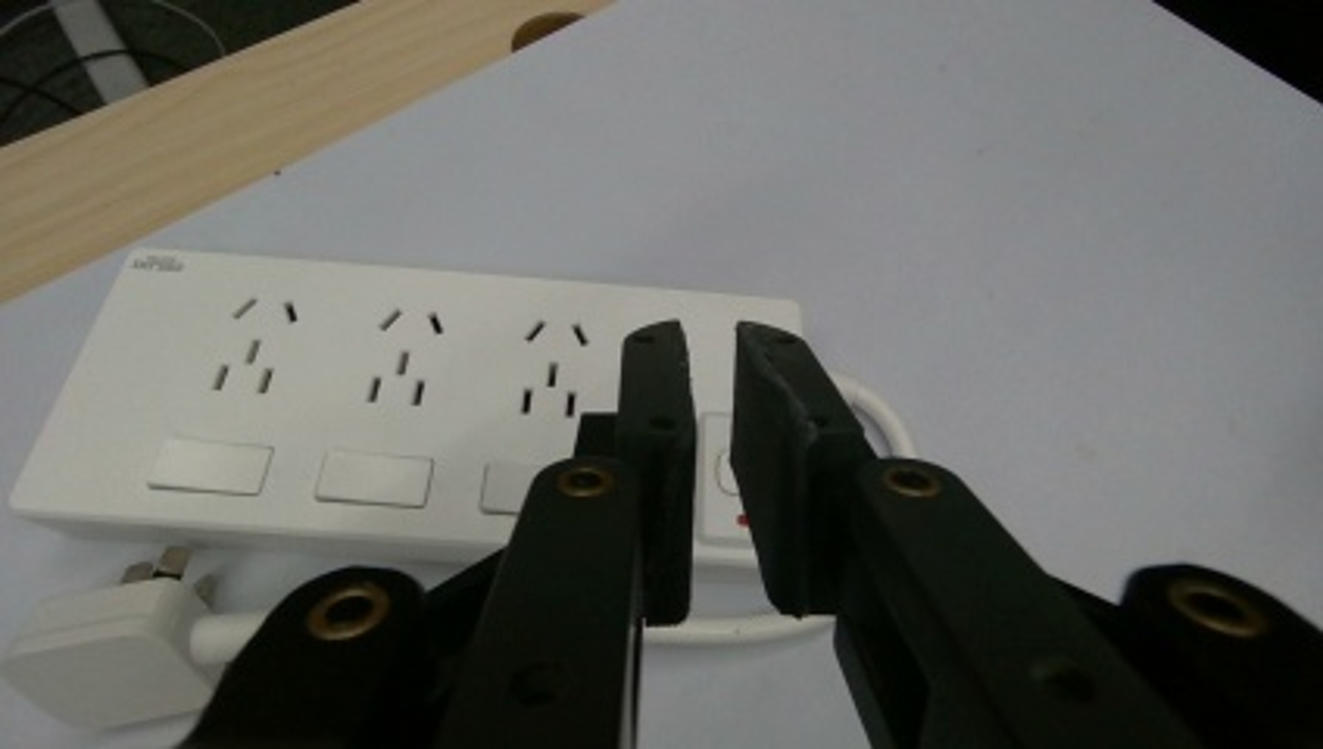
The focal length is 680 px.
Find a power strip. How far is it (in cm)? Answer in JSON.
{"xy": [329, 407], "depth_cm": 19.2}
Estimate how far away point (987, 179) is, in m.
0.28
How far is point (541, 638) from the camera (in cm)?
5.4
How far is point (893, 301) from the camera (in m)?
0.25
